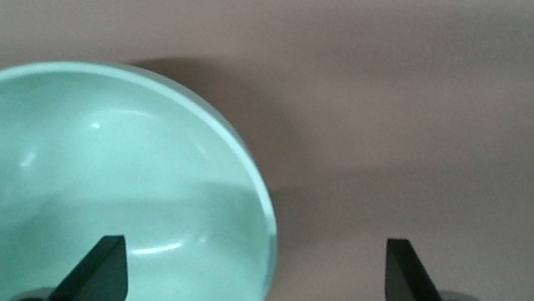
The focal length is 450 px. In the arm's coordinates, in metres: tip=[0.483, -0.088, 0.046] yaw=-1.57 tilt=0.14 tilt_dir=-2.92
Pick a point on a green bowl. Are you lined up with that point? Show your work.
Green bowl: pixel (81, 188)
Spot straight below the gripper: (260, 229)
Gap right in the picture ~ -0.082 m
Gap up in the picture ~ 0.005 m
Picture right, in the arm's axes = (cos(yaw), sin(yaw)) = (cos(-1.57), sin(-1.57)) = (0.001, -1.000)
Picture up, in the arm's axes = (-sin(yaw), cos(yaw)) = (1.000, 0.001)
Move = gap right * picture right + gap up * picture up = -0.082 * (0.001, -1.000) + 0.005 * (1.000, 0.001) = (0.005, 0.082) m
New position = tip + move = (0.483, -0.088) + (0.005, 0.082) = (0.488, -0.006) m
Distance to move = sqrt(0.005**2 + 0.082**2) = 0.082 m
Lined up (within 0.02 m)? 0.082 >= 0.02, so no
